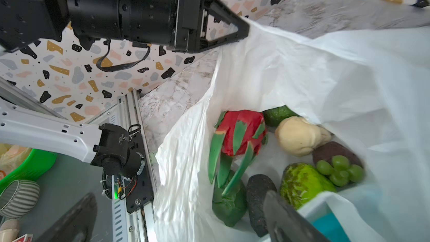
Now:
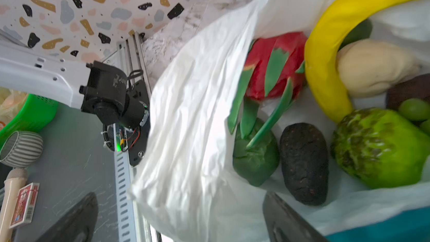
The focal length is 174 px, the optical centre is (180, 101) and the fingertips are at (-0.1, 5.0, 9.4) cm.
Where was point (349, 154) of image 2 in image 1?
[287, 195]
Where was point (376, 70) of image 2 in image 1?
[299, 139]
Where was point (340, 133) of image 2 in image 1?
[283, 180]
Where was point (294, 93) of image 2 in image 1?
[255, 151]
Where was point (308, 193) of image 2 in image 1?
[264, 229]
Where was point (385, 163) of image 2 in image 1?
[304, 200]
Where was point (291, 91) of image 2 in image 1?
[251, 150]
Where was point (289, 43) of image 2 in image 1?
[246, 117]
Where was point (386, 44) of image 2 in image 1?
[304, 121]
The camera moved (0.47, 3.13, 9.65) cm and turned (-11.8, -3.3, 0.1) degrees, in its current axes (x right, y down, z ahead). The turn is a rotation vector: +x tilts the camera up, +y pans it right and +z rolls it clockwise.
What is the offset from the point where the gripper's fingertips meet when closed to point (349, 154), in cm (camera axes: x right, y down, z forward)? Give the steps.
Match in image 1: (287, 195)
Lens distortion: small
With the camera's turn undone = (287, 195) rotated by (11.8, 3.3, -0.1) degrees = (292, 155)
Parallax in x = 292 - 349 = -57 px
Pixels from centre = 292 - 180 = 112 px
Depth = (focal length * move right - pixels from centre * move ahead) / parallax = (174 * 0.47 - 112 * 9.65) / (-57) = (81.78 - 1080.8) / (-57) = -999.02 / (-57) = 17.5 cm
Right of the camera ≈ 17.0 cm
Down from the camera ≈ 5.0 cm
Offset = (right, down, depth) - fingertips = (17.0, 5.0, 17.5) - (-0.1, 5.0, 9.4) = (17.1, 0.0, 8.1) cm
Between the fingers? no
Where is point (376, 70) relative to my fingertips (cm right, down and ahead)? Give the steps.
Match in image 1: (299, 139)
Lens distortion: small
With the camera's turn undone = (299, 139) rotated by (11.8, 3.3, -0.1) degrees = (311, 103)
Parallax in x = 311 - 376 = -65 px
Pixels from centre = 311 - 180 = 131 px
Depth = (focal length * move right - pixels from centre * move ahead) / parallax = (174 * 0.47 - 131 * 9.65) / (-65) = (81.78 - 1264.15) / (-65) = -1182.37 / (-65) = 18.2 cm
Right of the camera ≈ 20.5 cm
Down from the camera ≈ -3.0 cm
Offset = (right, down, depth) - fingertips = (20.5, -3.0, 18.2) - (-0.1, 5.0, 9.4) = (20.6, -8.0, 8.8) cm
Between the fingers? no
